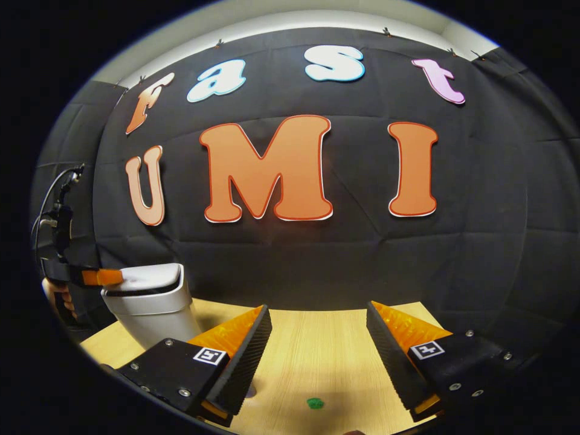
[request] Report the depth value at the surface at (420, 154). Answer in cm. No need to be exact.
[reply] 35 centimetres.
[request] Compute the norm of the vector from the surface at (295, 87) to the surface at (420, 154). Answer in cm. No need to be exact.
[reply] 35 centimetres.
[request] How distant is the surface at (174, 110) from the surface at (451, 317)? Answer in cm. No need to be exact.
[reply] 122 centimetres.
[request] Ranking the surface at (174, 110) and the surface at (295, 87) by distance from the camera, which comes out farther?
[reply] The surface at (174, 110).
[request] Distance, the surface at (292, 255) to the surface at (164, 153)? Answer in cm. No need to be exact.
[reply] 51 centimetres.
